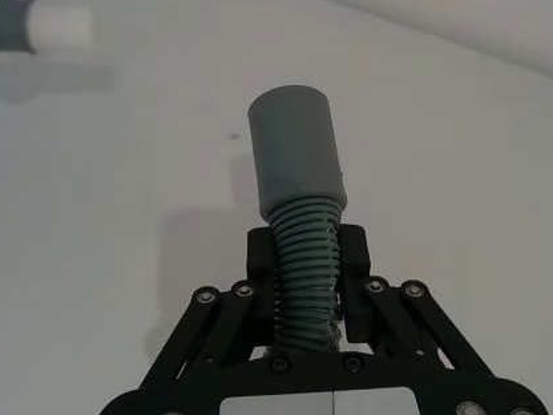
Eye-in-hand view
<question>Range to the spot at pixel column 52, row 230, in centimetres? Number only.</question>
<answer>25.5</answer>
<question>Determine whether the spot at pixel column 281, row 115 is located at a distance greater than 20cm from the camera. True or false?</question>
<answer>False.</answer>
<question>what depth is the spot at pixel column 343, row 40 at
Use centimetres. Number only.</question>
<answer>33.7</answer>
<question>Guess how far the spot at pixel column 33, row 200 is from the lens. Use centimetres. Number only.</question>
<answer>26.0</answer>
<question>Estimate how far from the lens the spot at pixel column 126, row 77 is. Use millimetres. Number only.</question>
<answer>309</answer>
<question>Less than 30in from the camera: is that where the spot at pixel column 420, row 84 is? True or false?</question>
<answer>True.</answer>
